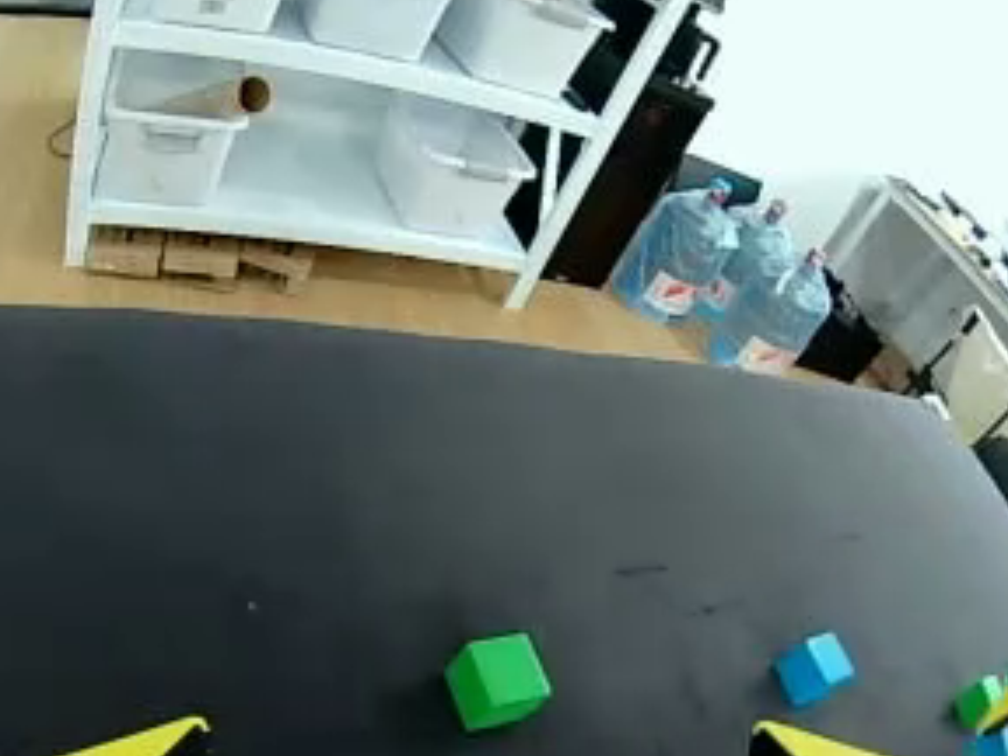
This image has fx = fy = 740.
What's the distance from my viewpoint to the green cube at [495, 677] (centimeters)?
~29.4 cm.

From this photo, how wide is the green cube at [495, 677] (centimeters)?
~4.0 cm.

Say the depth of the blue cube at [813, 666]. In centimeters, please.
~37.6 cm.

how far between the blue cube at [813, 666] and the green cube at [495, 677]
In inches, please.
~8.0 in.

